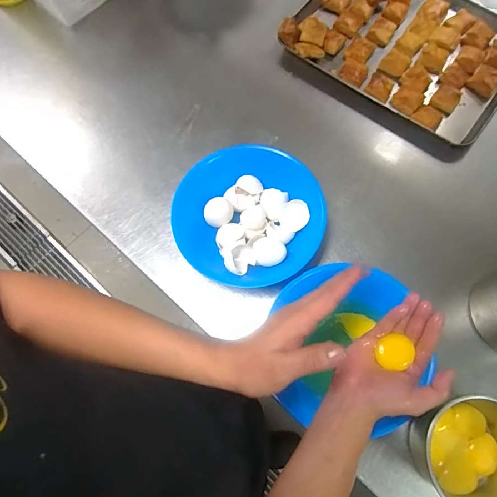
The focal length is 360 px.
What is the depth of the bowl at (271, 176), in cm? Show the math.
Edges: (170, 218), (328, 218)
Real size ≈ 23.6 cm
Apparent size = 328 - 170 = 158 px
Distance from the camera = focal length * real size / apparent size = 360 * 23.6 / 158 = 53.8 cm
